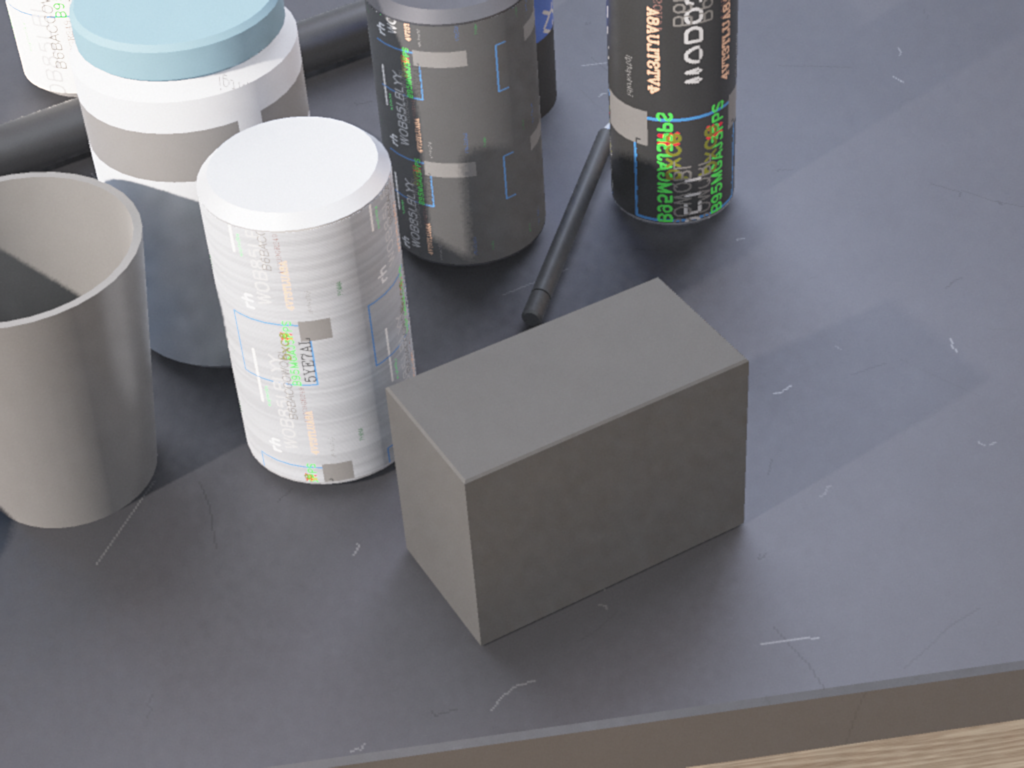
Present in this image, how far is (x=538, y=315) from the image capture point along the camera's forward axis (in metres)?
0.751

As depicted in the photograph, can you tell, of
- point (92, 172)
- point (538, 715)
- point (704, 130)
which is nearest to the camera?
point (538, 715)

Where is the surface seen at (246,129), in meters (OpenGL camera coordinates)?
(-0.092, 0.088, -0.653)

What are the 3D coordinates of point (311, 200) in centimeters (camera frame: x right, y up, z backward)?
(-6.6, 6.0, -61.8)

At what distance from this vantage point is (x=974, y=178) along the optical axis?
816mm

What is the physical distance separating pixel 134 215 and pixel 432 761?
0.699 feet

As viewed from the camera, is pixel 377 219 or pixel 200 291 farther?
pixel 200 291

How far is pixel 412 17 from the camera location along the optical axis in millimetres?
711

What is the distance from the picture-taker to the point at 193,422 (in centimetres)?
72.3

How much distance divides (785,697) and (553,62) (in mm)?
369

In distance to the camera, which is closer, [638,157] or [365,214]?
[365,214]

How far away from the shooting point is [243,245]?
24.46 inches

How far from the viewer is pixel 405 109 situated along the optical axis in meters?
0.740

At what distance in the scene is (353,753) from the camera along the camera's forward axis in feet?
1.958

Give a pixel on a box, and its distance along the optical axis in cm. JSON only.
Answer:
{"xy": [570, 456], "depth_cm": 59.7}

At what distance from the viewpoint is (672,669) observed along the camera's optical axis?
0.616 meters

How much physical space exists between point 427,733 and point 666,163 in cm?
28.3

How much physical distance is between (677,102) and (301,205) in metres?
0.203
